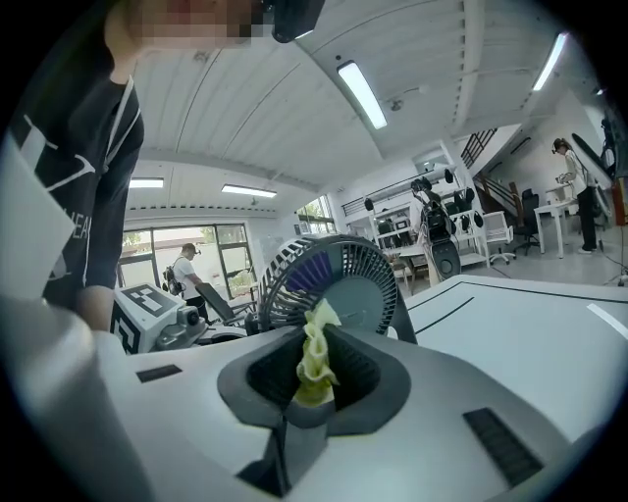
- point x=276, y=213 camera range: 5.09 m
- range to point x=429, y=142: 2.27 m
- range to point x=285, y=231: 5.29 m
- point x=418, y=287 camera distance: 2.20 m
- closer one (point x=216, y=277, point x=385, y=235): point x=385, y=235
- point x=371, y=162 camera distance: 3.13 m
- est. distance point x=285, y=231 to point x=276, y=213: 0.75 m
